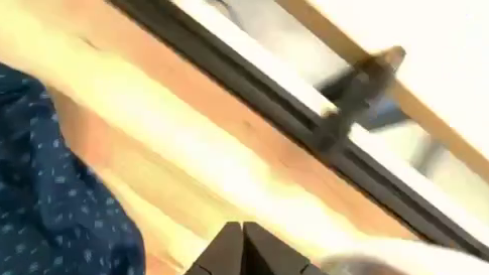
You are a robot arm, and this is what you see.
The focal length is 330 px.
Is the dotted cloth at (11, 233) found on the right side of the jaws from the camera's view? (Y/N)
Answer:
N
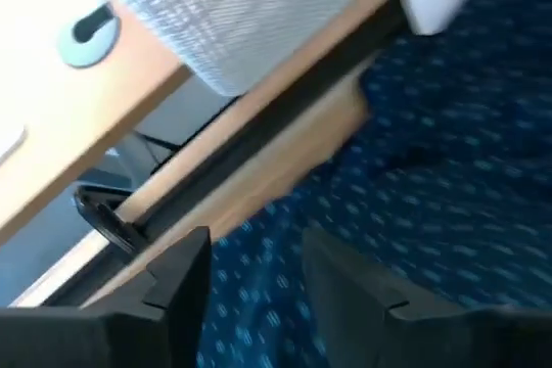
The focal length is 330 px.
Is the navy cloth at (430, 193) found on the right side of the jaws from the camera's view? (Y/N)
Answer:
Y
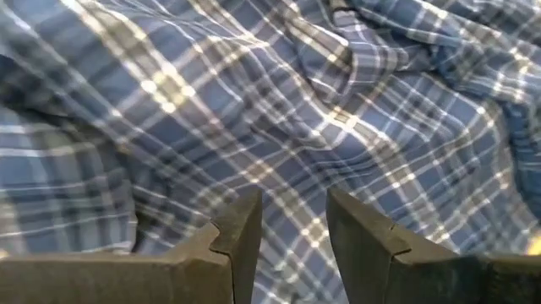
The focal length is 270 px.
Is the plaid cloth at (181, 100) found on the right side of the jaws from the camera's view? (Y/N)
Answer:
N
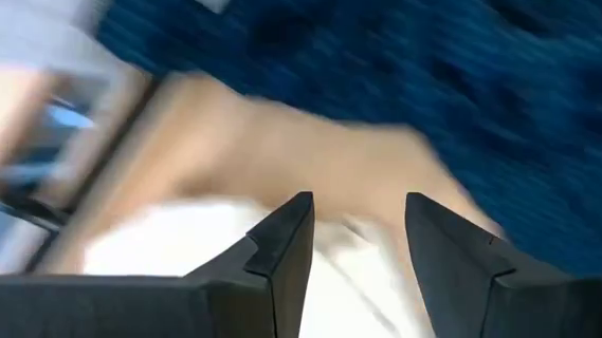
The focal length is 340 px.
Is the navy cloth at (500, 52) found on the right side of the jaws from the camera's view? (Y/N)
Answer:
Y
